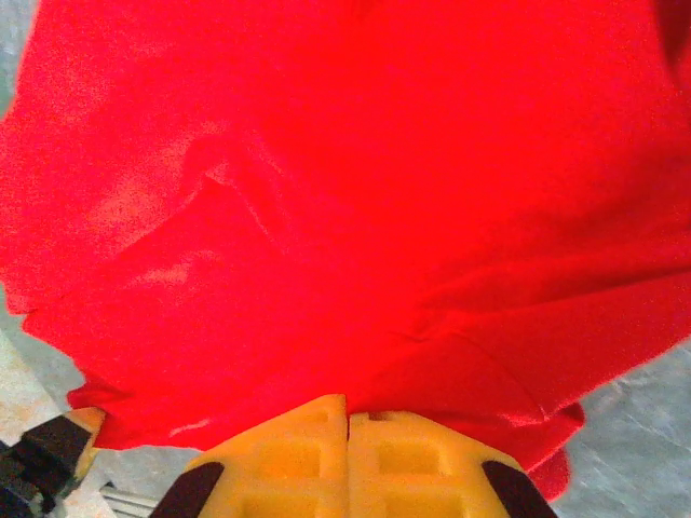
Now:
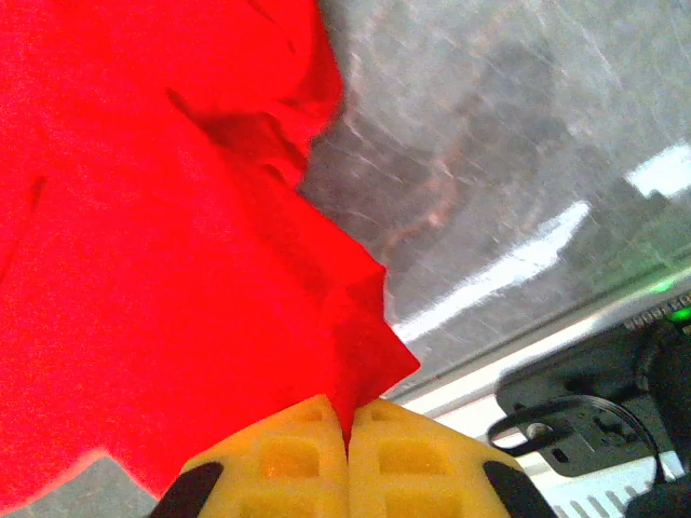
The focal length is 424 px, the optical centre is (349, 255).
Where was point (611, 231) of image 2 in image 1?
out of view
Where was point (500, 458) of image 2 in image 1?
on the gripper
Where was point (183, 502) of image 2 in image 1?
on the gripper
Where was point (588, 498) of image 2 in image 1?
out of view
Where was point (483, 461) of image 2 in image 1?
on the gripper
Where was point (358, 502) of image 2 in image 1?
on the gripper
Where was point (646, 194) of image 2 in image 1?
out of view
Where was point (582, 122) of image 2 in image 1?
out of view
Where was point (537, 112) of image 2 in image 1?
out of view
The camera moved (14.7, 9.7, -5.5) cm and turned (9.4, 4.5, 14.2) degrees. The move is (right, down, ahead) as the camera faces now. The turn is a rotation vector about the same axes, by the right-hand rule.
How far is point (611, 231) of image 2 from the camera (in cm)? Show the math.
Match in image 1: out of view, so can't triangulate
Estimated depth ≈ 18.9 cm
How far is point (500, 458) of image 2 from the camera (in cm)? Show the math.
Match in image 1: it moves with the camera, so can't triangulate
Estimated depth ≈ 6.5 cm
